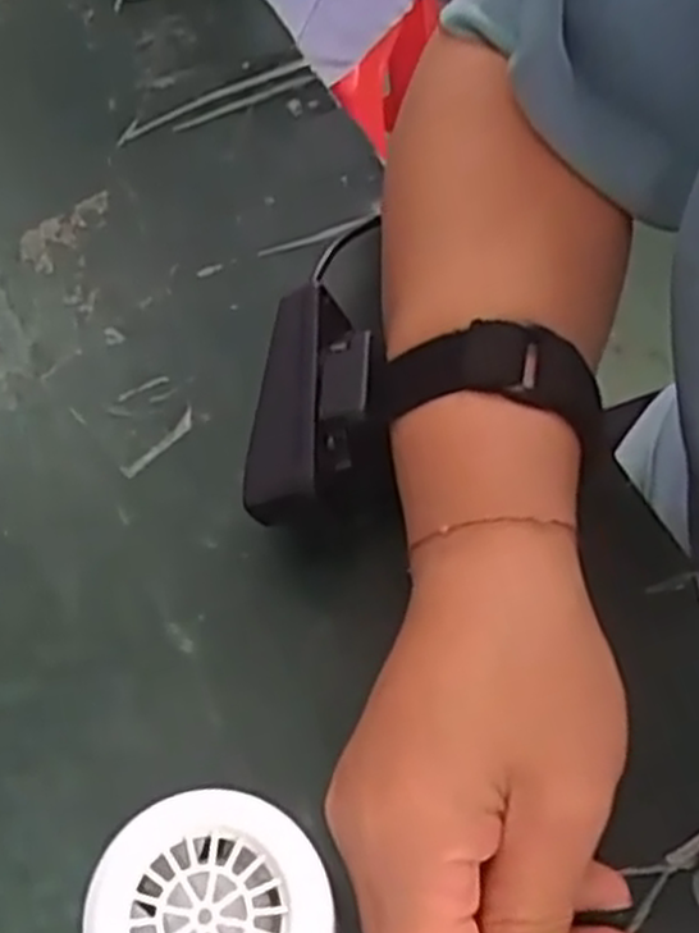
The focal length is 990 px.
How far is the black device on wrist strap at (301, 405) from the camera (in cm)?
30.0
